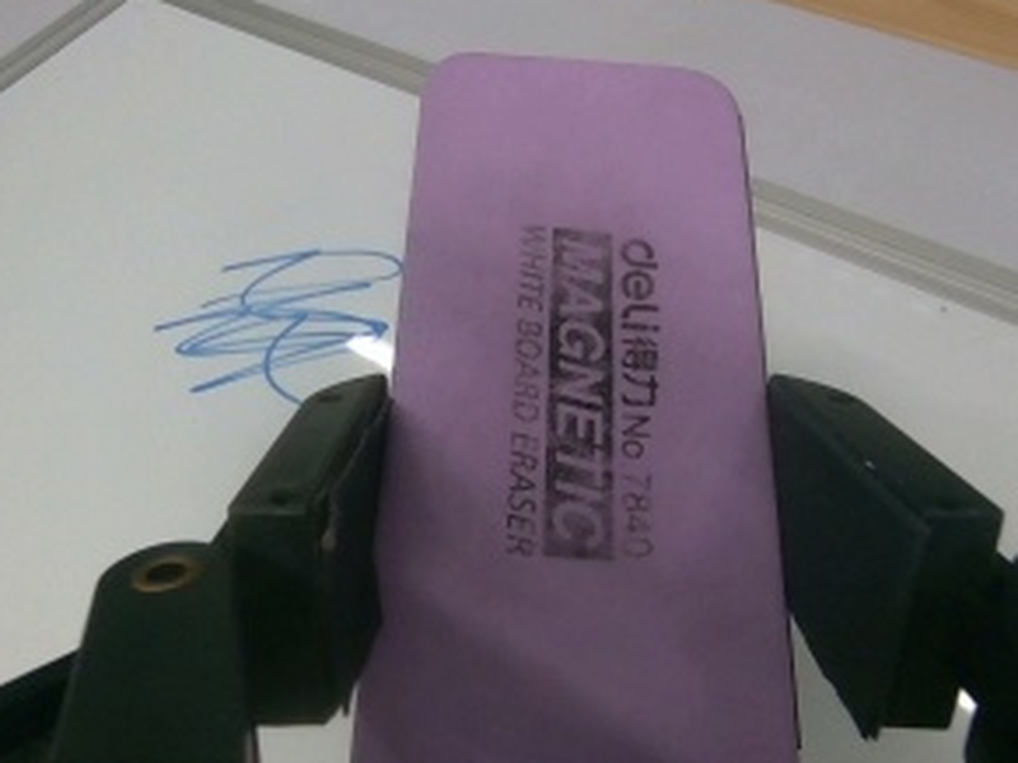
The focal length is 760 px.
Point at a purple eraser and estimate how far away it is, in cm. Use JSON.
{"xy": [578, 677], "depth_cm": 8.0}
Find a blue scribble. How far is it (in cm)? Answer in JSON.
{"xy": [281, 327], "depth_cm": 23.5}
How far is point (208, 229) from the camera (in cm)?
26.1
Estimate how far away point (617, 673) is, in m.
0.08
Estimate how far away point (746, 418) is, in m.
0.09
